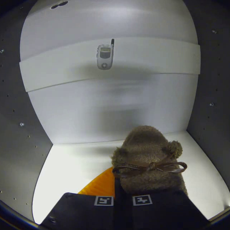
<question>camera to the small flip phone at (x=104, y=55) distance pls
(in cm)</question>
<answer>I'd estimate 15.1 centimetres.</answer>
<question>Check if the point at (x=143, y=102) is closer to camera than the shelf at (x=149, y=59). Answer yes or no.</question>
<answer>no</answer>
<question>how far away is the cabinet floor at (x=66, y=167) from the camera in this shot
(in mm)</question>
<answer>Around 185 millimetres.</answer>
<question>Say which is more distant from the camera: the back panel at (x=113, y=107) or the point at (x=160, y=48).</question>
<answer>The back panel at (x=113, y=107) is farther.</answer>
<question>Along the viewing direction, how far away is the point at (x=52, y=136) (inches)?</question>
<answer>I'd estimate 9.3 inches.</answer>
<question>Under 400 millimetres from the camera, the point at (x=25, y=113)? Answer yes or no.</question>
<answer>yes</answer>
